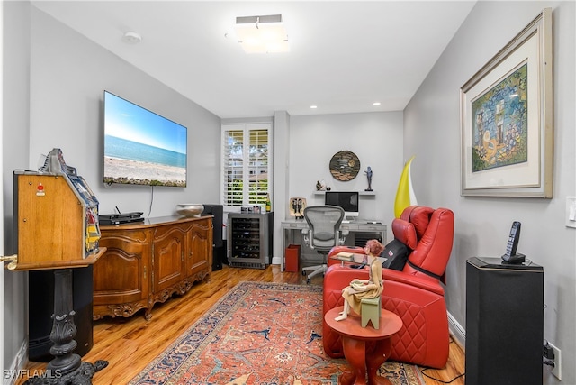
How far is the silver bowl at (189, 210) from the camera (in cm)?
338.7
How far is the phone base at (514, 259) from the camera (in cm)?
128.7
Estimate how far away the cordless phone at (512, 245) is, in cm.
130.1
